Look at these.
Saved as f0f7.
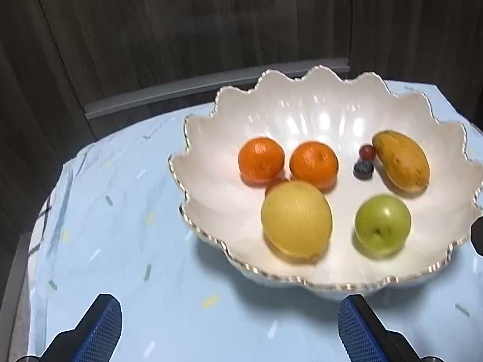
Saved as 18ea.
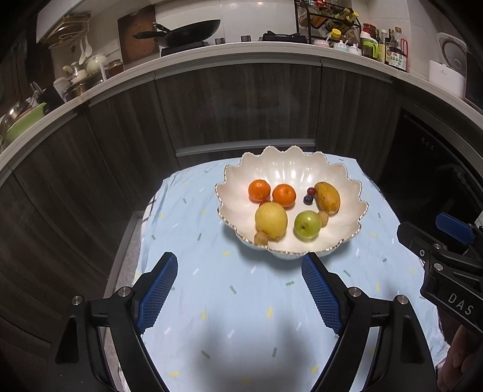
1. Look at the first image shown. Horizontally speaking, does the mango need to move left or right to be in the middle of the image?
left
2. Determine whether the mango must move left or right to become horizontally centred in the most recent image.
left
